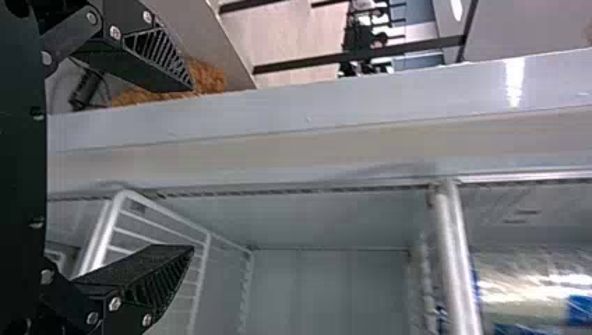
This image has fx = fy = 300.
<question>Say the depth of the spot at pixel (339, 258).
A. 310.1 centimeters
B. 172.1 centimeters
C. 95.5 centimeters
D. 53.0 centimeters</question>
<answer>D</answer>
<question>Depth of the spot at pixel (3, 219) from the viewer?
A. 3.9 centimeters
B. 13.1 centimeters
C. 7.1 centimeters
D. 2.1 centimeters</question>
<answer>C</answer>
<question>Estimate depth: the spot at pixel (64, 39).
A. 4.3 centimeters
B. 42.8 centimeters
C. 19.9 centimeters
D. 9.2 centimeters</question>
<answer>D</answer>
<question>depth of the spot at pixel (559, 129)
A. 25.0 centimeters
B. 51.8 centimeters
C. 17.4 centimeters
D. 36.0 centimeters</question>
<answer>C</answer>
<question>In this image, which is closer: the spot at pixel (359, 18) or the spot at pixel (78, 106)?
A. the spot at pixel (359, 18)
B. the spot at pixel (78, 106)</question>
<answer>B</answer>
